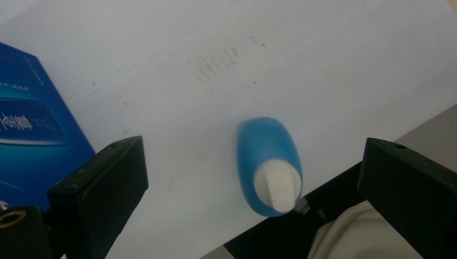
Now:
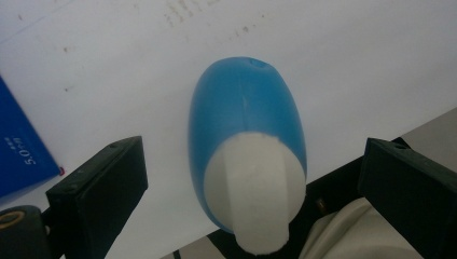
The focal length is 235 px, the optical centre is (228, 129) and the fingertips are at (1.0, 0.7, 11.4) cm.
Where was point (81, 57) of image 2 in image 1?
[136, 108]
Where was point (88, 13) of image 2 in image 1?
[141, 77]
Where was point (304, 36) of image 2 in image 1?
[297, 83]
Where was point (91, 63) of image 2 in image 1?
[143, 111]
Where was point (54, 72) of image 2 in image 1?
[116, 120]
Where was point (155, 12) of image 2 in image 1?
[190, 74]
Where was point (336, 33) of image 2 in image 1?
[321, 78]
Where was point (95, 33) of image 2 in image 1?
[146, 91]
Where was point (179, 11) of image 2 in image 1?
[206, 72]
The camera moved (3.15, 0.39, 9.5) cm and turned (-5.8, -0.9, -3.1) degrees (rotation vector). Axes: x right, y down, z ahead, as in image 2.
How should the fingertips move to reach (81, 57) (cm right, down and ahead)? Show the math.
Match in image 1: (136, 108)
Lens distortion: small
Corrected for the turn = (136, 108) rotated by (5.8, 0.9, 3.1) degrees = (141, 79)
Parallax in x = 141 - 81 = 60 px
Pixels from centre = 141 - 228 = -87 px
Depth = (focal length * move right - pixels from centre * move ahead) / parallax = (235 * 3.15 - (-87) * 9.5) / 60 = (740.25 - (-826.5)) / 60 = 1566.75 / 60 = 26.1 cm
Right of the camera ≈ -16.5 cm
Down from the camera ≈ -8.1 cm
Offset = (right, down, depth) - fingertips = (-16.5, -8.1, 26.1) - (1.0, 0.7, 11.4) = (-17.5, -8.8, 14.7) cm
Between the fingers? no
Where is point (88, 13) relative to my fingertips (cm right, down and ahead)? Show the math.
Match in image 1: (141, 77)
Lens distortion: small
Corrected for the turn = (141, 77) rotated by (5.8, 0.9, 3.1) degrees = (146, 47)
Parallax in x = 146 - 88 = 58 px
Pixels from centre = 146 - 228 = -82 px
Depth = (focal length * move right - pixels from centre * move ahead) / parallax = (235 * 3.15 - (-82) * 9.5) / 58 = (740.25 - (-779)) / 58 = 1519.25 / 58 = 26.2 cm
Right of the camera ≈ -15.8 cm
Down from the camera ≈ -13.1 cm
Offset = (right, down, depth) - fingertips = (-15.8, -13.1, 26.2) - (1.0, 0.7, 11.4) = (-16.8, -13.8, 14.8) cm
Between the fingers? no
